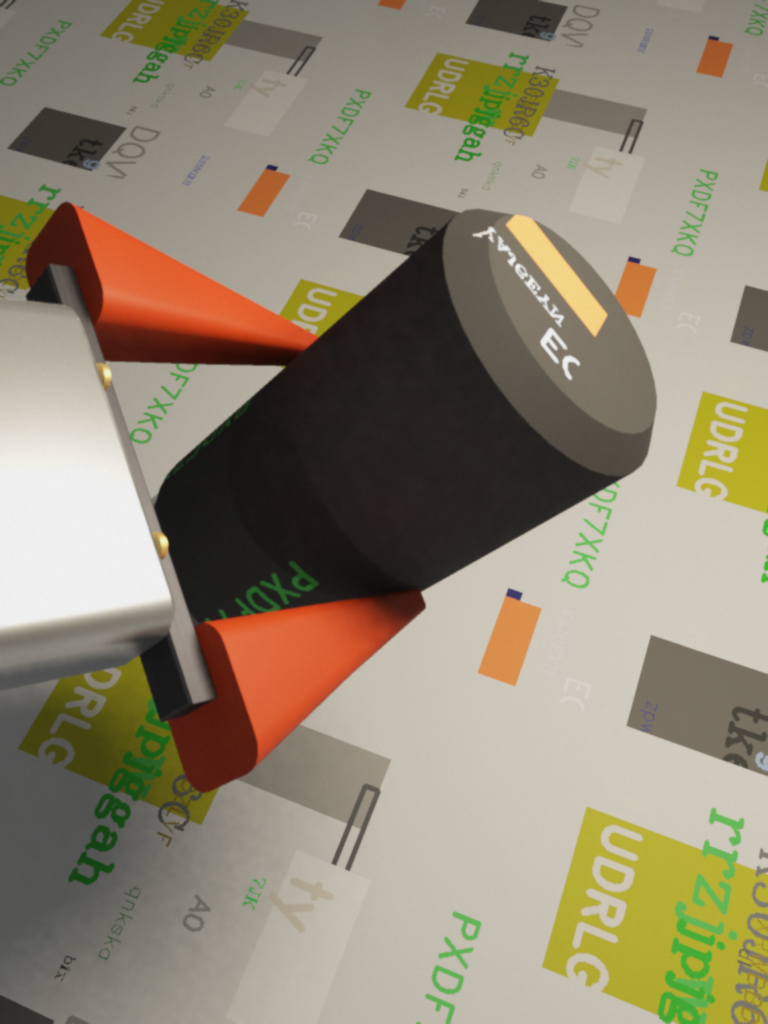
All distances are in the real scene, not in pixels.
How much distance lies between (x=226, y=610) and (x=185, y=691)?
0.07m

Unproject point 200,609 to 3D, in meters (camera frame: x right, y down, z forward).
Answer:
(-0.044, 0.023, 0.230)

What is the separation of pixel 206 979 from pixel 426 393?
0.24 metres

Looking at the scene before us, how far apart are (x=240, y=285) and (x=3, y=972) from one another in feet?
1.06

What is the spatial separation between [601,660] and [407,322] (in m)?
0.23

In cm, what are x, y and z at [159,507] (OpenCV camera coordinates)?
(-5.6, -0.1, 23.8)

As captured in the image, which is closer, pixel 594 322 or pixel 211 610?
pixel 594 322

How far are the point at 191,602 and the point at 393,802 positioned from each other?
6.09 inches

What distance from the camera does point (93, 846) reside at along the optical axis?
0.34 metres

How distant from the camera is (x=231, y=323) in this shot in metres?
0.21

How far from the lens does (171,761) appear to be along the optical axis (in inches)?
14.16

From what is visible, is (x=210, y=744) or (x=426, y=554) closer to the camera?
(x=210, y=744)

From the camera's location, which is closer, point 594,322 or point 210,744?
point 210,744

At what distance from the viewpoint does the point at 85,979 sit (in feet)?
1.05

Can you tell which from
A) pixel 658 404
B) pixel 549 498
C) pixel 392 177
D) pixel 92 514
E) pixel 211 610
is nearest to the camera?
pixel 92 514

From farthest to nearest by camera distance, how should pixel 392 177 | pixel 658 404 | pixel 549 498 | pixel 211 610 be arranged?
pixel 392 177 → pixel 658 404 → pixel 211 610 → pixel 549 498

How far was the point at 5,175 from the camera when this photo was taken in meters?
0.54

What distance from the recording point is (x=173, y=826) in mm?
347

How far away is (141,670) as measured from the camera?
37.9cm

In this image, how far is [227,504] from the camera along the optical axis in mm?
216

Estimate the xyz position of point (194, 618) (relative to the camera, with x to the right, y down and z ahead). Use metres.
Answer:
(-0.047, 0.027, 0.239)

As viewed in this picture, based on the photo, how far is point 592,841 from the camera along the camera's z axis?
34.2 centimetres

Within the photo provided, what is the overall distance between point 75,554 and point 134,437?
11.75 inches
